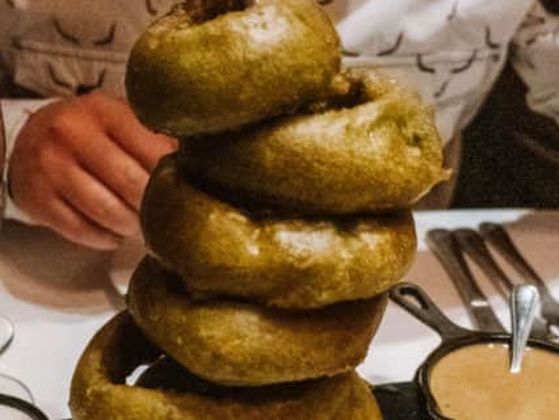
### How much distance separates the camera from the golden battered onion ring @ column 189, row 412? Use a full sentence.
The range from the camera to the golden battered onion ring @ column 189, row 412 is 45.5 cm.

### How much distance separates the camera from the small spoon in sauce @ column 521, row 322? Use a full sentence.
The range from the camera to the small spoon in sauce @ column 521, row 322 is 56.4 cm.

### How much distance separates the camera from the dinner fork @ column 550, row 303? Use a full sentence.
The range from the camera to the dinner fork @ column 550, row 303 is 67.8 cm.

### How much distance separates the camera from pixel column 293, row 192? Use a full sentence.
The range from the camera to pixel column 293, row 192 is 42.5 cm.

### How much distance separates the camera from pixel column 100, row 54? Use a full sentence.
The range from the camera to pixel column 100, row 54 is 89.9 cm.

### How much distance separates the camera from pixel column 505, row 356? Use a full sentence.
The range from the camera to pixel column 505, row 356 is 58.0 cm.

